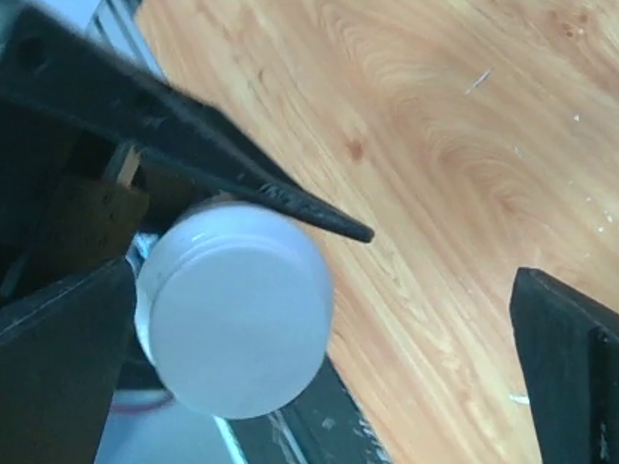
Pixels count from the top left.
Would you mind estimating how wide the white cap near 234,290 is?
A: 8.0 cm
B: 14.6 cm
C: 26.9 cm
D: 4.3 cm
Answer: D
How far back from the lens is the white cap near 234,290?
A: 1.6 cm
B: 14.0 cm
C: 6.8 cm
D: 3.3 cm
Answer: B
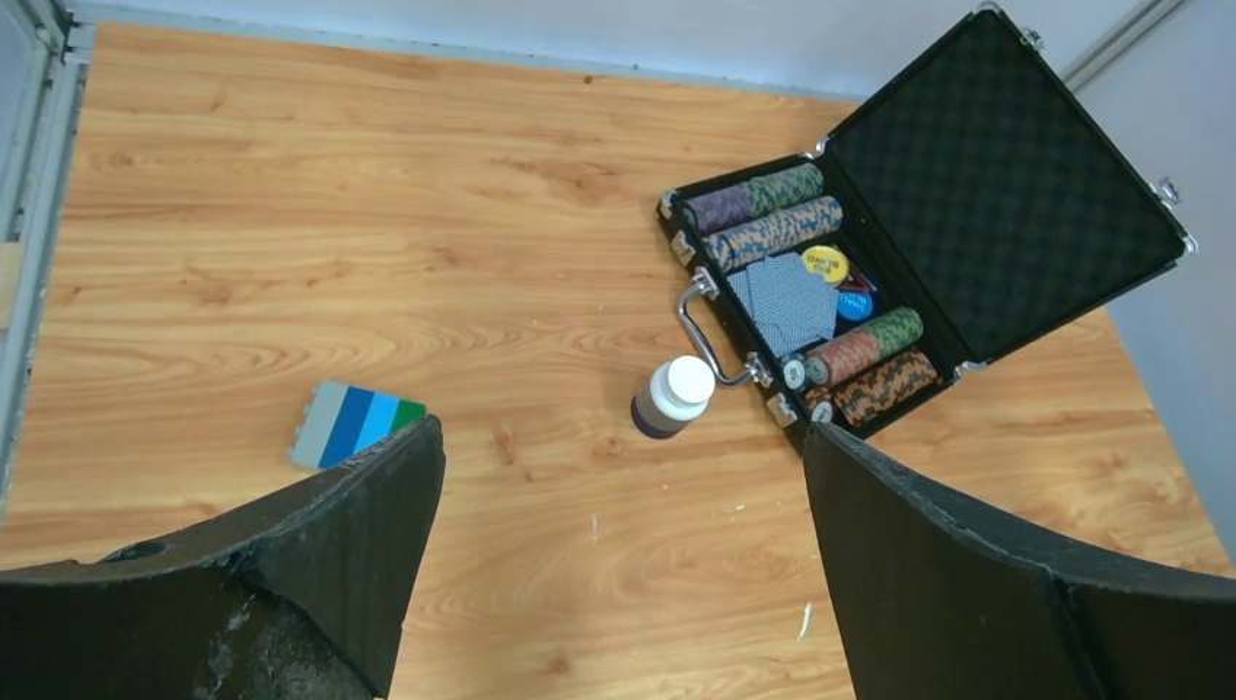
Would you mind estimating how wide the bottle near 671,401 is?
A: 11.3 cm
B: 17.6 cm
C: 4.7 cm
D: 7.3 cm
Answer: C
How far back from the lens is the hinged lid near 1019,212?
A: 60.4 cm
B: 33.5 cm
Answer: A
